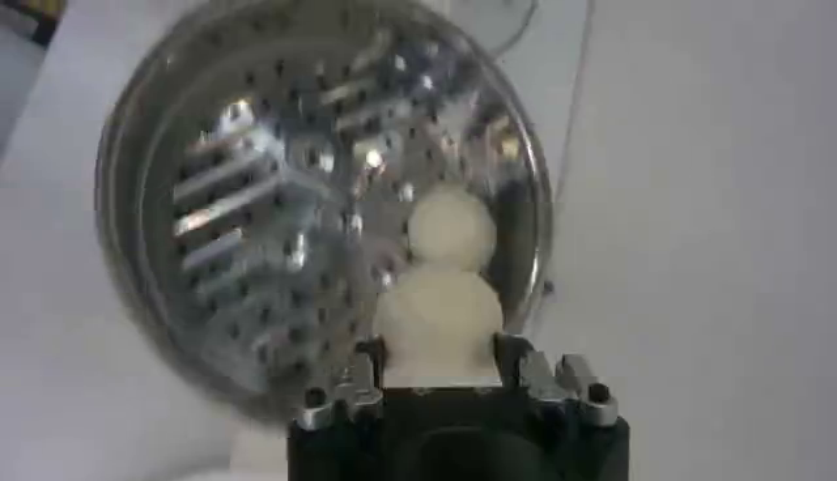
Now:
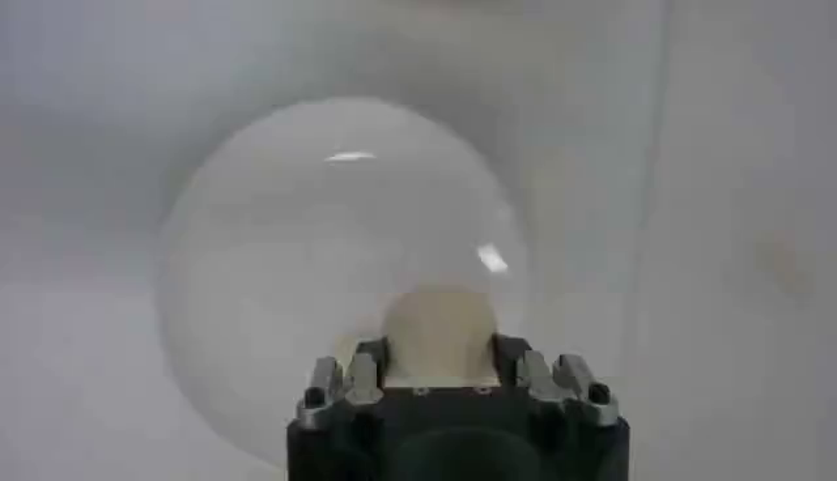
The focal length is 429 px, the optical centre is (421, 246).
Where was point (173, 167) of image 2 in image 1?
out of view
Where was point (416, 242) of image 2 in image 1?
out of view
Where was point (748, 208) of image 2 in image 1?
out of view
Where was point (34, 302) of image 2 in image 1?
out of view
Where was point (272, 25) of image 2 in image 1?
[152, 381]
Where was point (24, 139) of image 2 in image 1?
out of view
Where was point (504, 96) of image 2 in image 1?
hidden
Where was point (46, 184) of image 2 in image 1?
out of view
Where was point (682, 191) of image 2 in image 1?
out of view
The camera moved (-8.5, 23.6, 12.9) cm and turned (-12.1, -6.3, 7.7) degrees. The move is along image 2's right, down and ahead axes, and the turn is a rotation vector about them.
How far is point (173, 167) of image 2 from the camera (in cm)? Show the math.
In image 1: out of view, so can't triangulate
Depth ≈ 30.7 cm
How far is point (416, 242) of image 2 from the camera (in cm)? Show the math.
In image 1: out of view, so can't triangulate
Depth ≈ 35.9 cm
